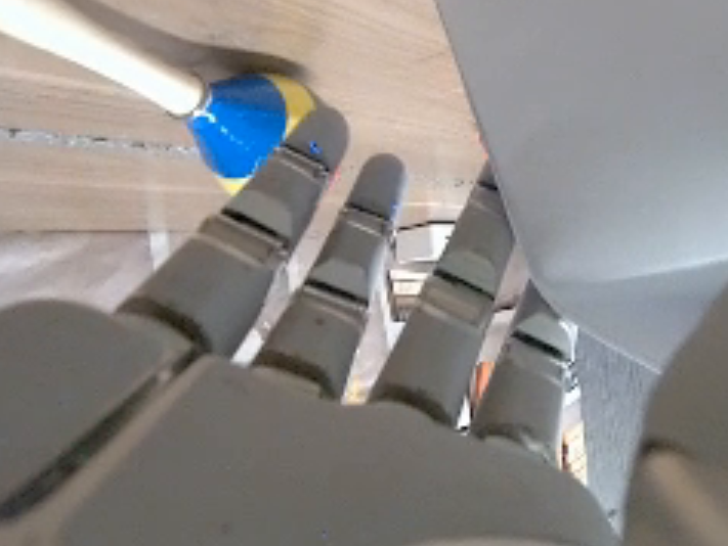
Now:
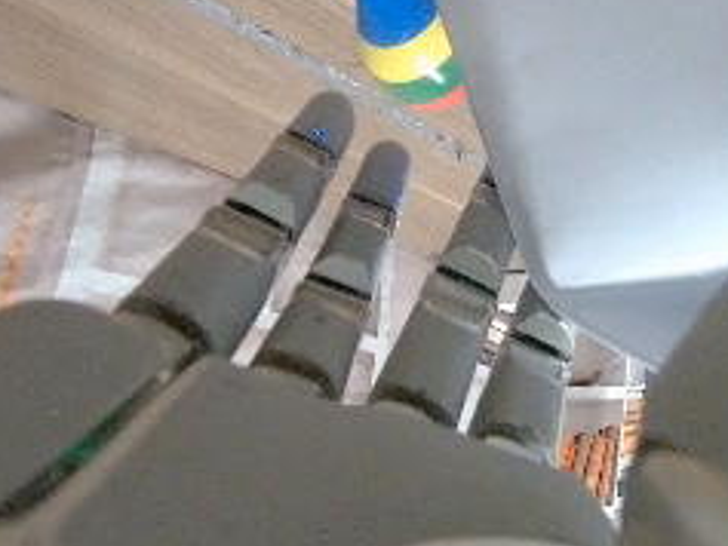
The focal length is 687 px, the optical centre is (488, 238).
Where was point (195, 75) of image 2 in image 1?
[31, 179]
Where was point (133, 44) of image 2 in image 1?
out of view
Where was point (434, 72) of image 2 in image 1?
hidden
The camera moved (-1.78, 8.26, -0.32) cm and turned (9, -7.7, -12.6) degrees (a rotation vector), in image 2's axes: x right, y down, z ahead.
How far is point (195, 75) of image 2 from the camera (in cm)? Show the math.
Same point in image 1: (31, 179)
Lens distortion: small, but non-square pixels can throw off triangulation
Depth ≈ 46.1 cm
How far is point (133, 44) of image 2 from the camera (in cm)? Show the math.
Same point in image 1: out of view, so can't triangulate
Depth ≈ 42.7 cm
